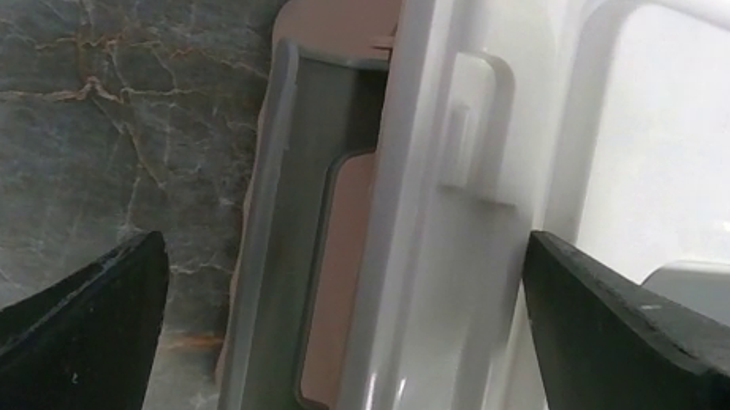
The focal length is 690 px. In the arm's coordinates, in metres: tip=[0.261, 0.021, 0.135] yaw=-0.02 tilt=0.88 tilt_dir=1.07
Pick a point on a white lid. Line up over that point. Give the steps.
White lid: pixel (680, 95)
Where the gripper would land: (344, 245)
Gap right in the picture ≈ 0.072 m
Gap up in the picture ≈ 0.032 m
Picture right, in the arm's axes = (cos(yaw), sin(yaw)) = (cos(-0.02), sin(-0.02)) = (1.000, -0.020)
Picture up, in the arm's axes = (-sin(yaw), cos(yaw)) = (0.020, 1.000)
Move = gap right × picture right + gap up × picture up = 0.072 × (1.000, -0.020) + 0.032 × (0.020, 1.000) = (0.073, 0.031) m
Goal = tip + move = (0.261, 0.021) + (0.073, 0.031) = (0.334, 0.052) m
Length of the move = √(0.073² + 0.031²) = 0.079 m
Lined up before the move (within 0.02 m)? 0.079 ≥ 0.02, so no
